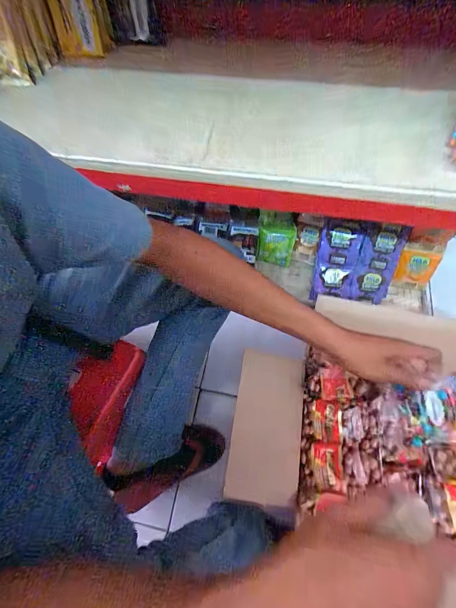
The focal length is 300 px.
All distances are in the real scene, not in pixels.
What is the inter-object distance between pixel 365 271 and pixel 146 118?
23.86 inches

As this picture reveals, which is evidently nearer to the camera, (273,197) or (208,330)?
(273,197)

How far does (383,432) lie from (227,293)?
400mm

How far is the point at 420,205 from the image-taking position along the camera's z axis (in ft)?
1.288

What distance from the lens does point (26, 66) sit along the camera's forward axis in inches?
20.16

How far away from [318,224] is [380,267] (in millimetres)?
186

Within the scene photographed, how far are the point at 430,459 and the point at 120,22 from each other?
103.6 centimetres

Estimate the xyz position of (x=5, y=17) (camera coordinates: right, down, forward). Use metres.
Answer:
(-0.374, -0.483, 0.467)

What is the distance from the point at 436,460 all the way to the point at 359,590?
444mm

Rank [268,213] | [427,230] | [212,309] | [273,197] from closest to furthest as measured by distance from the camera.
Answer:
[273,197] → [212,309] → [427,230] → [268,213]

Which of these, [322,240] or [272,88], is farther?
[322,240]

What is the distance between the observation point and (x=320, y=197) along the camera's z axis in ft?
1.362

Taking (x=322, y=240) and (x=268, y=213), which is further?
(x=268, y=213)

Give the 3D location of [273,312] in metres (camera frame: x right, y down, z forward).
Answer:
(0.058, 0.009, 0.383)

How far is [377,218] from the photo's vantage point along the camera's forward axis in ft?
1.398

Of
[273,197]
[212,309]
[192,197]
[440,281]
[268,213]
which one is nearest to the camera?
[273,197]

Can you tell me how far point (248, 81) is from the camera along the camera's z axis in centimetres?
50.5

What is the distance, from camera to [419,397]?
0.389 m

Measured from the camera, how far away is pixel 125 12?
0.562m

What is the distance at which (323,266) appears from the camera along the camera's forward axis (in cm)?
74.4

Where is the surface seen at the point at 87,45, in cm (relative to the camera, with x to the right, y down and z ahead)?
(-27.8, -51.3, 55.3)

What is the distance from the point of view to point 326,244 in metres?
0.713

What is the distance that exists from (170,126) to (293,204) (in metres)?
0.335
